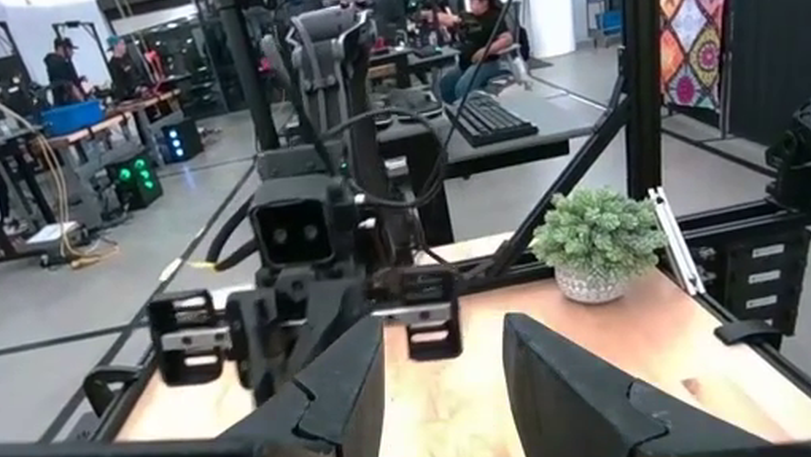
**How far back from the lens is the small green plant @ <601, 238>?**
60.7 cm

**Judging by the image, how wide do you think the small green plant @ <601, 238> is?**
14.0 cm

